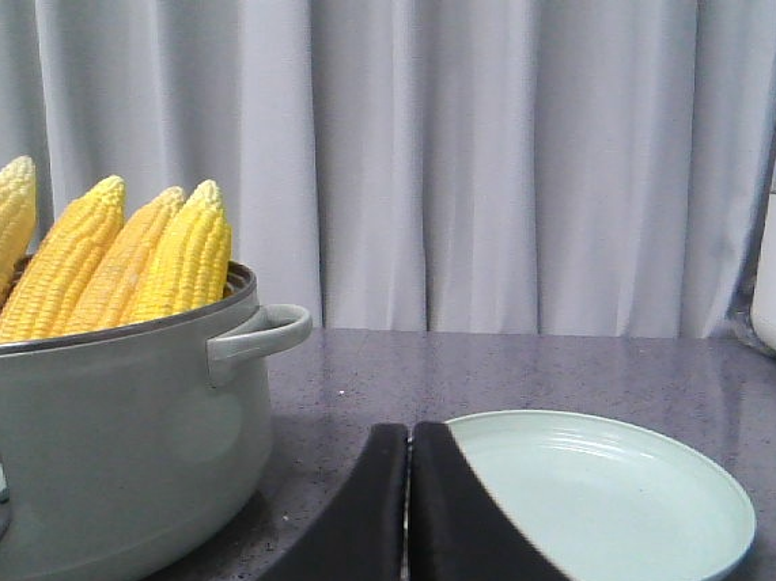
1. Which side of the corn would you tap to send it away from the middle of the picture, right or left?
right
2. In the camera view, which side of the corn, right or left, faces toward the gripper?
right
